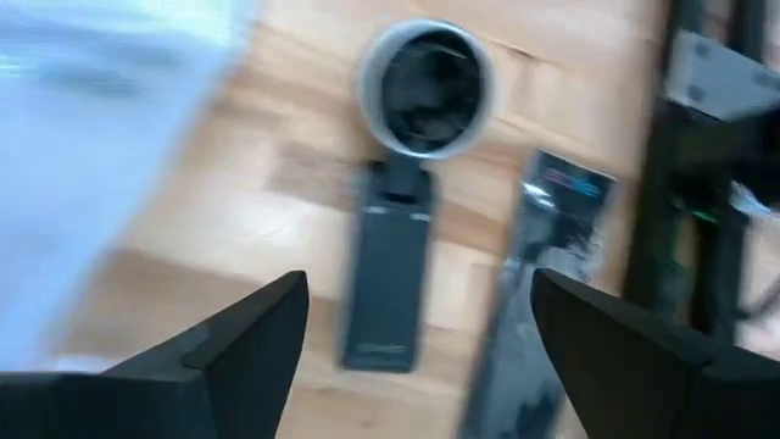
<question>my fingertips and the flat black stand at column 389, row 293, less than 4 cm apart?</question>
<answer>No.</answer>
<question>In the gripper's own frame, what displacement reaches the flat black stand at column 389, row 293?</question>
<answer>Left 1.0 cm, down 4.6 cm and forward 7.4 cm.</answer>
